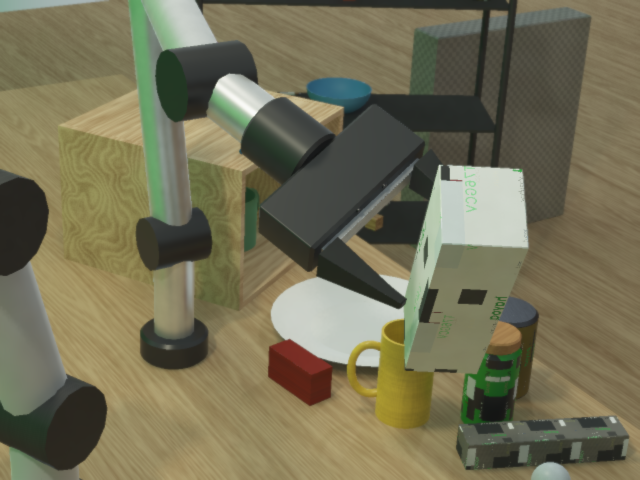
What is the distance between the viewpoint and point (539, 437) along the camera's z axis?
4.566 ft

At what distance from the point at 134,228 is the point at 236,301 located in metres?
0.178

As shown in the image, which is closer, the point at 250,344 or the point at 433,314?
the point at 433,314

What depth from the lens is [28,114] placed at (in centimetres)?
233.2

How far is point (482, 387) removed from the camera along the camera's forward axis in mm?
1423

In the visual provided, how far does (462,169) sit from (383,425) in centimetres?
56.6

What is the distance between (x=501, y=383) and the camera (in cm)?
141.8

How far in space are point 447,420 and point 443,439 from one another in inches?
1.59

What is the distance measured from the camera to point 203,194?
1645 millimetres

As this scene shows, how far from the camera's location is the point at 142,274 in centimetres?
174.7

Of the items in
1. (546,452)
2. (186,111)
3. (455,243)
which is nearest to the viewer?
(455,243)

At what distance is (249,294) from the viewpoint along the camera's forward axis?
1715 mm

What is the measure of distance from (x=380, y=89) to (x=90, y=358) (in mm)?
3471

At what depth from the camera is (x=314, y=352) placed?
1.564 meters

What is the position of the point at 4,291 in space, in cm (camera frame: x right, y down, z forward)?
(-26.9, 4.4, 106.4)

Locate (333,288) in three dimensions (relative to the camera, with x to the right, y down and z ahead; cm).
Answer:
(1.9, 6.7, 173.3)

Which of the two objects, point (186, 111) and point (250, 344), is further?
point (250, 344)
